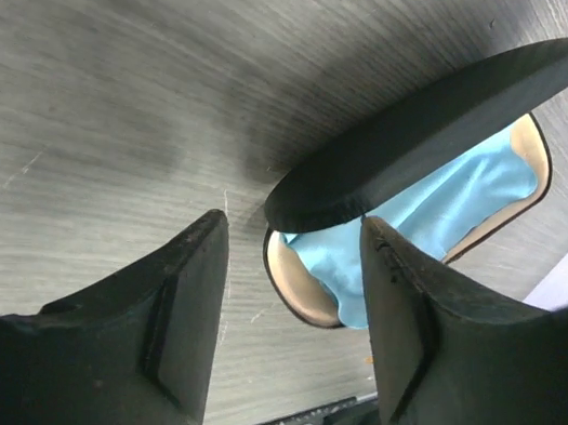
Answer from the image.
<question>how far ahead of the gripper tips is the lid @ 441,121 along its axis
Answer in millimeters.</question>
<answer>32 mm.</answer>
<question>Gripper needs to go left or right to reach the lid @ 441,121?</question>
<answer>Right.</answer>
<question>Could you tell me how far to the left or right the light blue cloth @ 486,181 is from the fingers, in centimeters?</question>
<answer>It comes to 9.3 cm to the right.</answer>
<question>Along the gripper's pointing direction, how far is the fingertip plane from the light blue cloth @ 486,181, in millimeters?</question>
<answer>Looks like 58 mm.</answer>
